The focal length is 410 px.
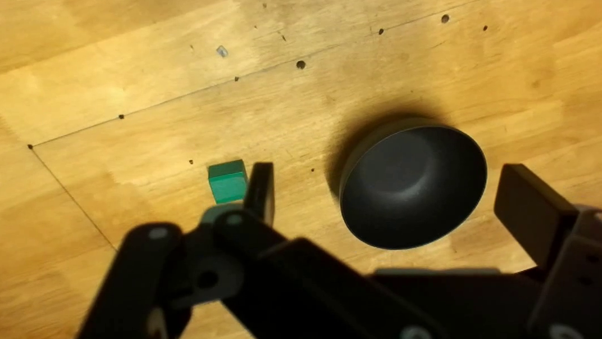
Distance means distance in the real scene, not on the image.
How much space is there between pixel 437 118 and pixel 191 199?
31.7 centimetres

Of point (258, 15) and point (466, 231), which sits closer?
point (258, 15)

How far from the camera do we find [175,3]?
398 mm

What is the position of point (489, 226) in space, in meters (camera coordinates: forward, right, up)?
(0.602, 0.278, -0.084)

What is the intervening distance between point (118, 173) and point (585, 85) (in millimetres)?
574

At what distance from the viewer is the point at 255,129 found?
1.561ft

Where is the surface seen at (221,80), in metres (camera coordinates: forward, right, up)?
(0.445, -0.085, 0.097)

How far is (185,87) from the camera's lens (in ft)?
1.460

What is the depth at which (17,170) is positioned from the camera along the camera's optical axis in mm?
468

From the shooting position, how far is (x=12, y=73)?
41.6cm

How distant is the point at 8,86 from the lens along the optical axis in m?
0.421

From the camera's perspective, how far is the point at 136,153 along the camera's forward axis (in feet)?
1.567

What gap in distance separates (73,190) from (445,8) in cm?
46.5

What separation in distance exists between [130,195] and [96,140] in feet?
0.254

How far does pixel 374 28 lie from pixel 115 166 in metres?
0.330

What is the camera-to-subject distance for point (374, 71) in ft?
1.495

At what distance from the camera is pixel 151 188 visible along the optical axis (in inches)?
19.73

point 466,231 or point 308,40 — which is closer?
point 308,40

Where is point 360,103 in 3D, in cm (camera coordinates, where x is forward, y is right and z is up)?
(47.4, 7.0, 7.6)

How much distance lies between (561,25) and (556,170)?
0.204 meters

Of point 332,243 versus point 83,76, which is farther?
point 332,243
